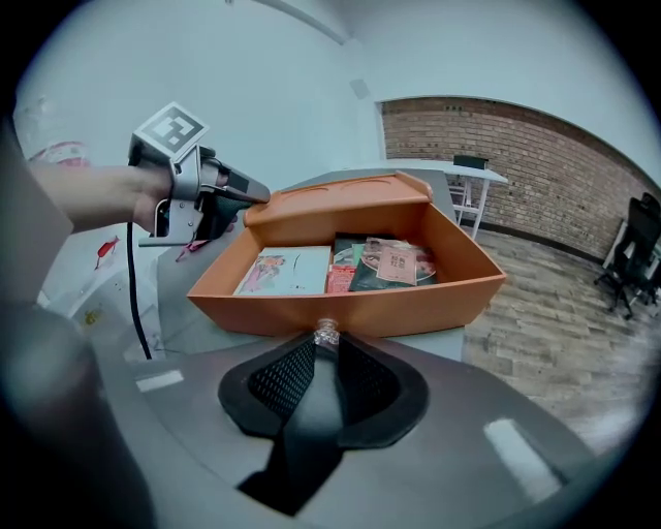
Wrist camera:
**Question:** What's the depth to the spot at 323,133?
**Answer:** Roughly 36.1 inches.

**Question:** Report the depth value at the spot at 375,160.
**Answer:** Maybe 53.8 inches.

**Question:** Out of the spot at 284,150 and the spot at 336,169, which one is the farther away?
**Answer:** The spot at 336,169 sits farther back.

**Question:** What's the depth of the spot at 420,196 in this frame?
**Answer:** It's 6.1 inches away.

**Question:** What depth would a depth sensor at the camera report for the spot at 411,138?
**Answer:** About 49.7 inches from the camera.

